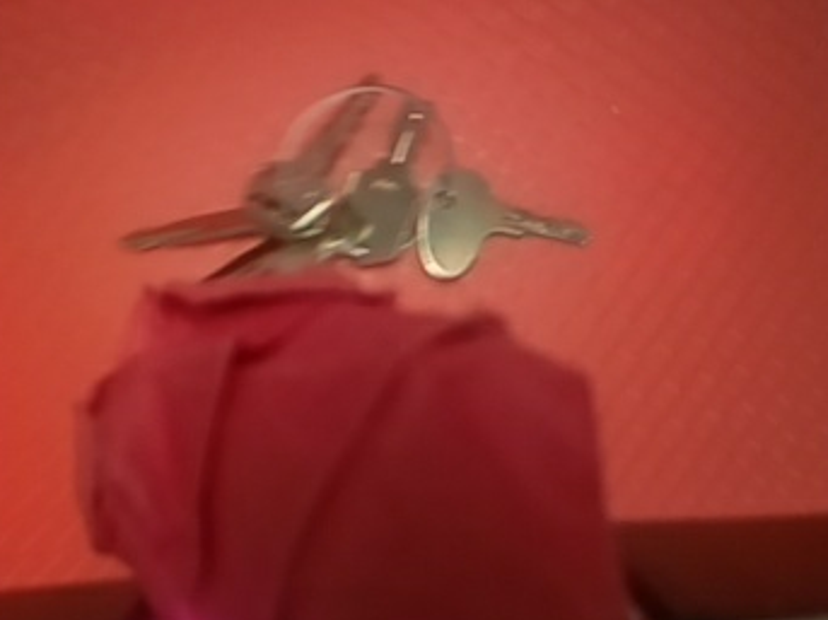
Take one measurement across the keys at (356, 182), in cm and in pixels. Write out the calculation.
Physical size ≈ 5.4 cm
Endpoints: (354, 263), (359, 82)
Size in the image = sqrt((359 - 354)^2 + (263 - 82)^2) = 181 px
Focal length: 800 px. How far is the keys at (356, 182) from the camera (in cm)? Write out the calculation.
Depth = focal length * physical size / size in the image = 800 * 5.4 / 181 = 23.9 cm
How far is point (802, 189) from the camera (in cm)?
24.1
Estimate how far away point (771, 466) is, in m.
0.244
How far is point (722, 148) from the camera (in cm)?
24.0
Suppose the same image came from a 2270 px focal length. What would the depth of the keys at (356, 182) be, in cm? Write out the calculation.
Depth = focal length * physical size / size in the image = 2270 * 5.4 / 181 = 67.7 cm
